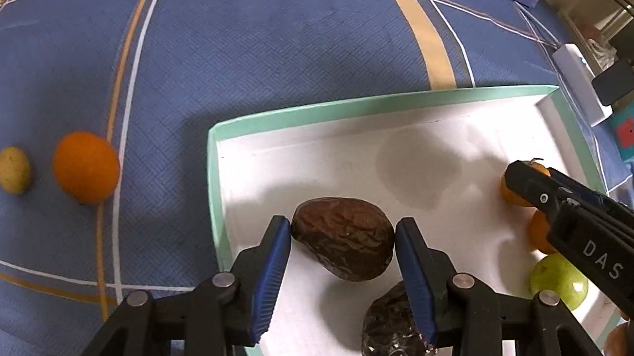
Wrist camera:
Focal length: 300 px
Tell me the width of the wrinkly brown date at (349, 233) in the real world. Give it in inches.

1.6 in.

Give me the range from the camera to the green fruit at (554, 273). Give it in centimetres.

13.4 cm.

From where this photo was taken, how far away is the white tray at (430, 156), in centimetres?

17.6 cm.

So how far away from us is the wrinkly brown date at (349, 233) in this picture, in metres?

0.111 m.

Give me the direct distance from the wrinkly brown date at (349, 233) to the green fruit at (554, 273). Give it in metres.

0.136 m.

